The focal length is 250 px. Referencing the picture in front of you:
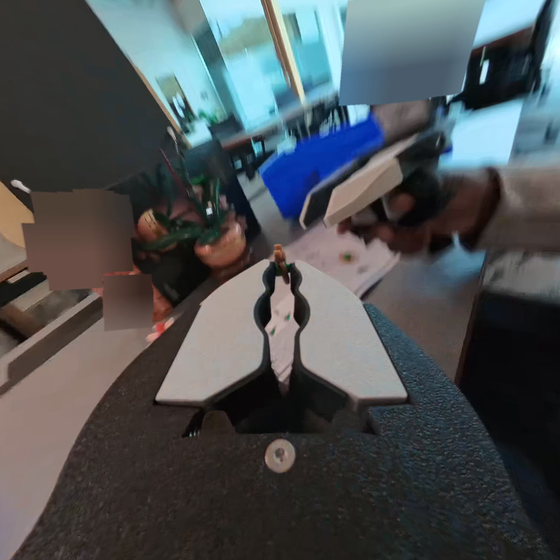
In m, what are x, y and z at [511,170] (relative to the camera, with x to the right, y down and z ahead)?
(0.180, -0.085, 0.196)

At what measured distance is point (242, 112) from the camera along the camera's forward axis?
492.7 cm

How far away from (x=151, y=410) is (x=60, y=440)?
331 millimetres

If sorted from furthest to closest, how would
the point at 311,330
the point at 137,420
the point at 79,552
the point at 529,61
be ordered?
the point at 529,61, the point at 311,330, the point at 137,420, the point at 79,552

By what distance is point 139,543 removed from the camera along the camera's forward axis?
0.130 feet

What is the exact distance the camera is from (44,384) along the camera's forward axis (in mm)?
385

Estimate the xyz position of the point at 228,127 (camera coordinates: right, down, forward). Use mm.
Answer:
(-622, -1861, 3091)

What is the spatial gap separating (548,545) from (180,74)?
5.990 metres

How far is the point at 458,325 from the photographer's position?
0.202 metres

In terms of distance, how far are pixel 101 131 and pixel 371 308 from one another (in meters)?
0.538

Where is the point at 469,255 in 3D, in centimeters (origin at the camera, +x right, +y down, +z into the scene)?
(19.2, -2.5, 25.5)

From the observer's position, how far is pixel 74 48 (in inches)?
16.32

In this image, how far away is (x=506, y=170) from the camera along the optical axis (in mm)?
197

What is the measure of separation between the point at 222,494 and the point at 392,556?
0.028m

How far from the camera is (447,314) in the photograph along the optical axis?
214 mm

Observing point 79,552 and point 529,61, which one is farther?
point 529,61

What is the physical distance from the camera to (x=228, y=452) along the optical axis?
5.0 centimetres

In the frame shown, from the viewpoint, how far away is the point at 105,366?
35.5 centimetres

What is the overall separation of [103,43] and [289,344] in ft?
1.959

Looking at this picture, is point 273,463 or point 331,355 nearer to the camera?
point 273,463

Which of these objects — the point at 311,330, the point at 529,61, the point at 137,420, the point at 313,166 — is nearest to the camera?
the point at 137,420

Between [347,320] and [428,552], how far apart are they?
5.6 centimetres

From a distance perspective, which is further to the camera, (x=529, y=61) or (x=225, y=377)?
(x=529, y=61)
